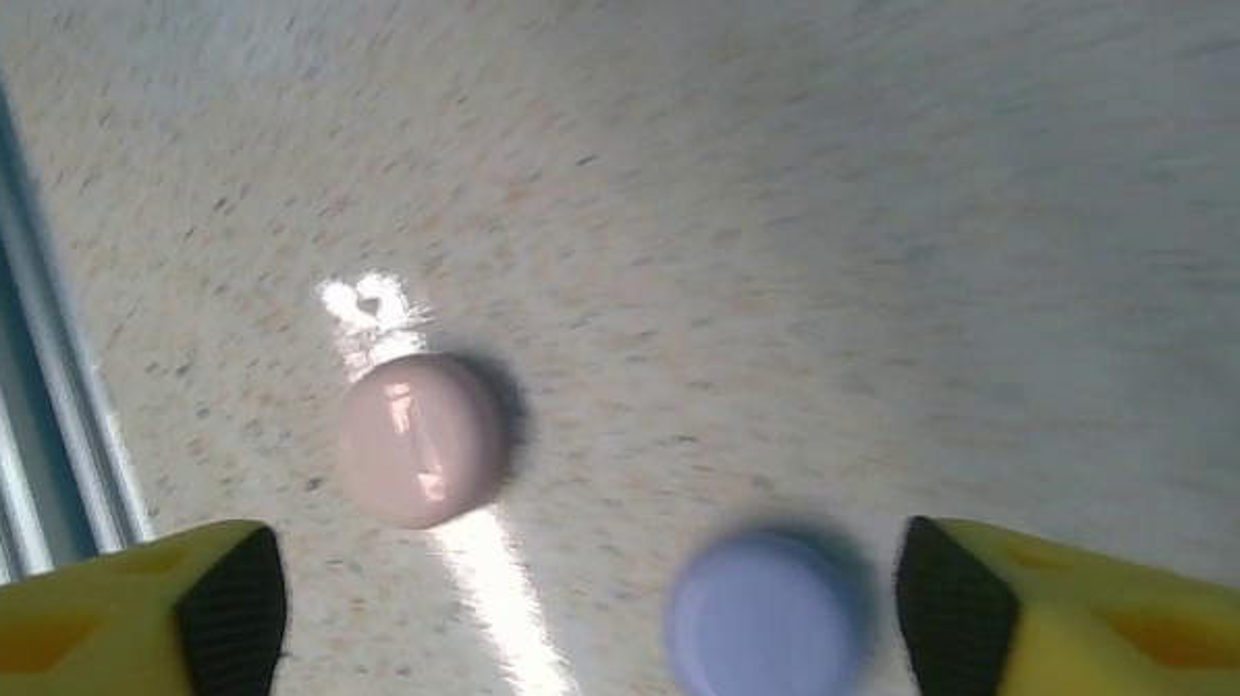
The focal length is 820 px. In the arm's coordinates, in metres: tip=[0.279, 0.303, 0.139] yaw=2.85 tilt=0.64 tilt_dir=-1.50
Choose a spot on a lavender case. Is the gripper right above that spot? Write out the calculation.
Lavender case: pixel (767, 632)
Going straight down, the gripper lands at: (715, 446)
Offset right in the picture ≈ 0.014 m
Offset up in the picture ≈ -0.042 m
Picture right, in the arm's axes = (cos(yaw), sin(yaw)) = (cos(2.85), sin(2.85)) = (-0.958, 0.287)
Picture up, in the arm's axes = (-sin(yaw), cos(yaw)) = (-0.287, -0.958)
Move = offset right × picture right + offset up × picture up = 0.014 × (-0.958, 0.287) + (-0.042) × (-0.287, -0.958) = (-0.001, 0.044) m
Target = tip + move = (0.279, 0.303) + (-0.001, 0.044) = (0.278, 0.347) m
Distance to move = √((-0.001)² + 0.044²) = 0.044 m
Lined up (within 0.02 m)? 0.044 ≥ 0.02, so no
